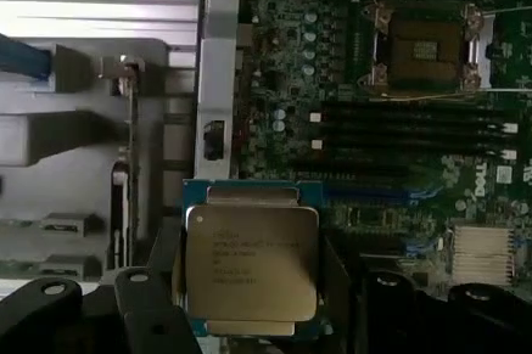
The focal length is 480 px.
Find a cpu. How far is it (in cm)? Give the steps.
Pixel: (253, 262)
Edge pixels: (249, 334), (252, 181)
Size in pixels = √((252 - 249)² + (334 - 181)²) = 153 px
True size ≈ 4.4 cm
Depth = focal length × true size / size in pixels = 480 × 4.4 / 153 = 13.8 cm
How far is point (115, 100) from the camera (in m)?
0.400
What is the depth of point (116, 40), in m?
0.407
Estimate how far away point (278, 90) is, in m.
0.382
